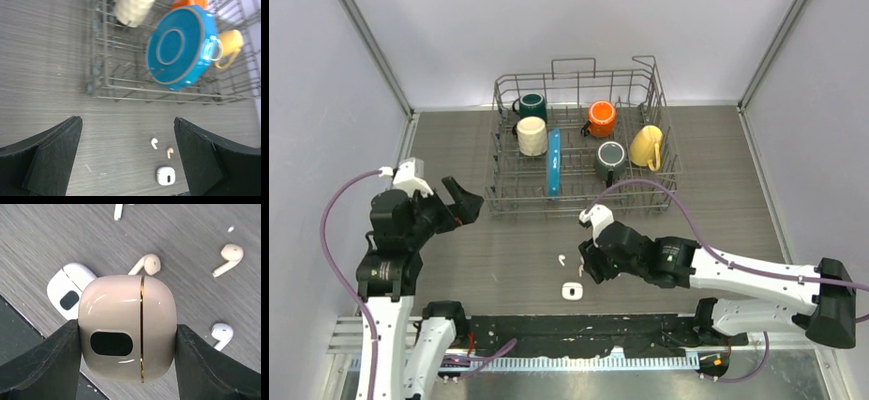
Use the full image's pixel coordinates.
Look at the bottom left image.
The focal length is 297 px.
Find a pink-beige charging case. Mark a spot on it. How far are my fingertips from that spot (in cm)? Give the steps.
Where the fingertips would meet: pixel (126, 331), depth ≈ 14.9 cm
Pink-beige charging case: pixel (128, 328), depth ≈ 12.4 cm
Ahead = object depth − fingertip depth = 12.4 − 14.9 = -2.5 cm
Right of the fingertips ≈ 0.1 cm
Down from the fingertips ≈ -0.4 cm
Straight-line distance = √(ahead² + right² + down²) = √((-2.5)² + 0.1² + (-0.4)²) = 2.5 cm
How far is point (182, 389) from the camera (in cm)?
11.5
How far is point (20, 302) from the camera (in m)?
0.28
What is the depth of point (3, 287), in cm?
28.3
